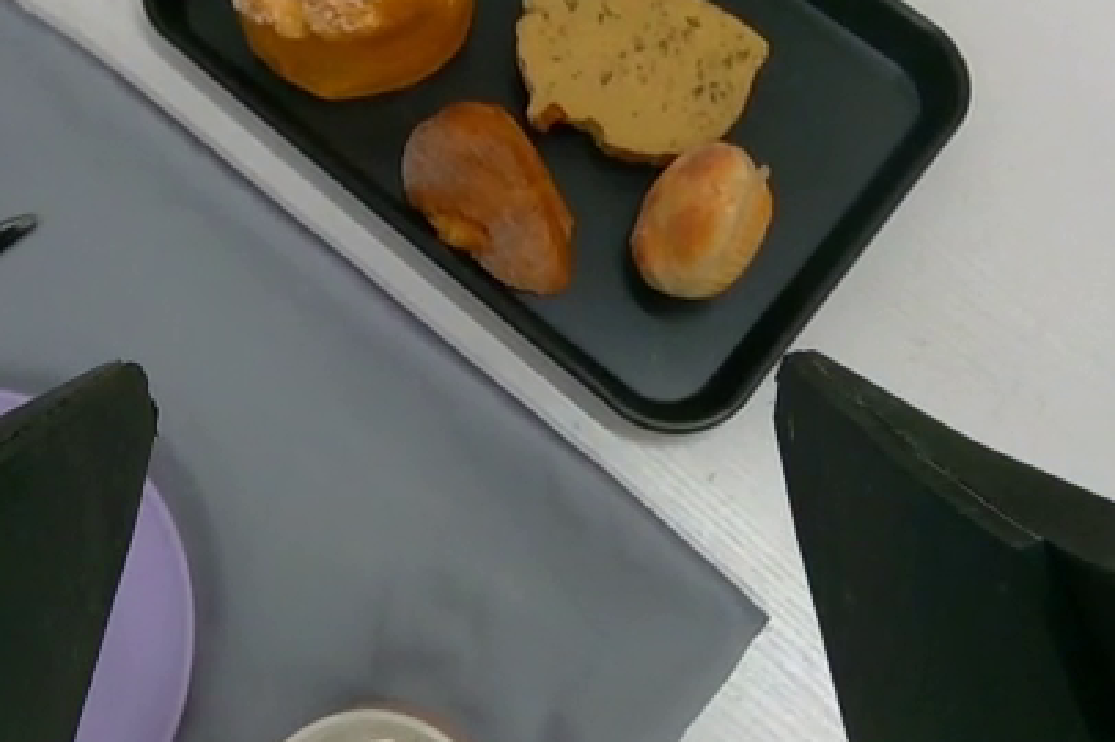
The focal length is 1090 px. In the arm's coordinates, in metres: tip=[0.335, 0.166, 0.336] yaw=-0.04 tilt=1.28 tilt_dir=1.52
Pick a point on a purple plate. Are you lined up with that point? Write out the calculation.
Purple plate: at (138, 699)
Spot straight below the gripper: (460, 596)
Gap right in the picture ~ -0.121 m
Gap up in the picture ~ -0.038 m
Picture right, in the arm's axes = (cos(yaw), sin(yaw)) = (cos(-0.04), sin(-0.04)) = (0.999, -0.040)
Picture up, in the arm's axes = (-sin(yaw), cos(yaw)) = (0.040, 0.999)
Move = gap right * picture right + gap up * picture up = -0.121 * (0.999, -0.040) + (-0.038) * (0.040, 0.999) = (-0.122, -0.033) m
Target = tip + move = (0.335, 0.166) + (-0.122, -0.033) = (0.213, 0.133) m
Distance to move = sqrt((-0.122)**2 + (-0.033)**2) = 0.126 m
Lined up (within 0.02 m)? 0.126 >= 0.02, so no
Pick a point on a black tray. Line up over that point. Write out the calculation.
Black tray: at (863, 89)
Spot straight below the gripper: (460, 596)
Gap right in the picture ~ 0.191 m
Gap up in the picture ~ 0.229 m
Picture right, in the arm's axes = (cos(yaw), sin(yaw)) = (cos(-0.04), sin(-0.04)) = (0.999, -0.040)
Picture up, in the arm's axes = (-sin(yaw), cos(yaw)) = (0.040, 0.999)
Move = gap right * picture right + gap up * picture up = 0.191 * (0.999, -0.040) + 0.229 * (0.040, 0.999) = (0.200, 0.221) m
Target = tip + move = (0.335, 0.166) + (0.200, 0.221) = (0.535, 0.387) m
Distance to move = sqrt(0.200**2 + 0.221**2) = 0.298 m
Lined up before the move (within 0.02 m)? 0.298 >= 0.02, so no
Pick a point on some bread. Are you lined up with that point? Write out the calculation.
Bread: at (479, 180)
Spot straight below the gripper: (460, 596)
Gap right in the picture ~ 0.007 m
Gap up in the picture ~ 0.171 m
Picture right, in the arm's axes = (cos(yaw), sin(yaw)) = (cos(-0.04), sin(-0.04)) = (0.999, -0.040)
Picture up, in the arm's axes = (-sin(yaw), cos(yaw)) = (0.040, 0.999)
Move = gap right * picture right + gap up * picture up = 0.007 * (0.999, -0.040) + 0.171 * (0.040, 0.999) = (0.014, 0.171) m
Target = tip + move = (0.335, 0.166) + (0.014, 0.171) = (0.349, 0.337) m
Distance to move = sqrt(0.014**2 + 0.171**2) = 0.172 m
Lined up (within 0.02 m)? 0.172 >= 0.02, so no
